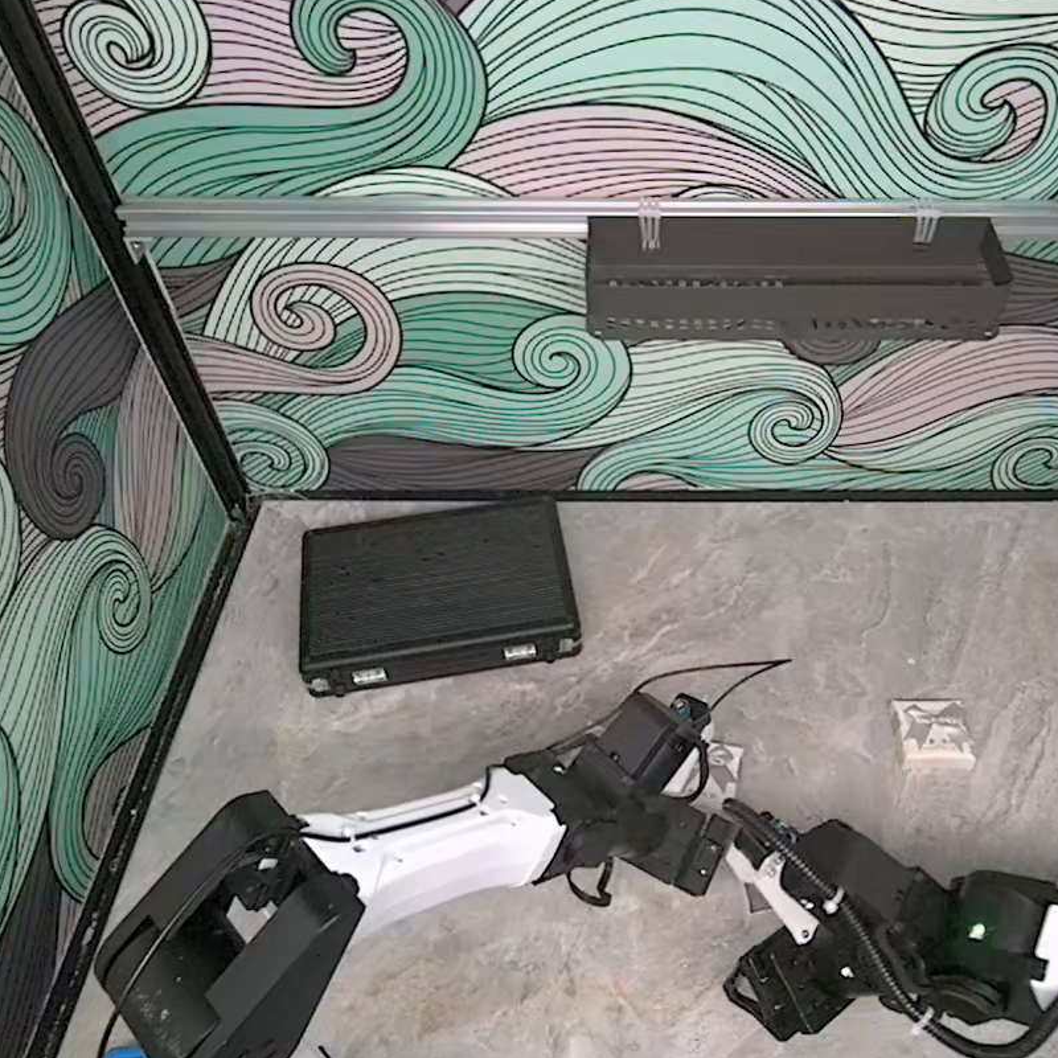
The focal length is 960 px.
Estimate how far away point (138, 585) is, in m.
1.053
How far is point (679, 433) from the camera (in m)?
1.209
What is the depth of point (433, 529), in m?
1.108
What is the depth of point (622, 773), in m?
0.693
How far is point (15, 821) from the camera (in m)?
0.855
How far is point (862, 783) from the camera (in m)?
0.979
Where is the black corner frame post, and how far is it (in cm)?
(222, 459), 120.4 cm
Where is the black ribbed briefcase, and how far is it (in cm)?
(468, 589), 104.7 cm
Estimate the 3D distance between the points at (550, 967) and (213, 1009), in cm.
45.9
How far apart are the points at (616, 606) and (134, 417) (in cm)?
56.8
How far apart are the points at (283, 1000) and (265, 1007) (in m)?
0.009
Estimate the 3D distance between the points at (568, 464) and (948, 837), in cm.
63.6
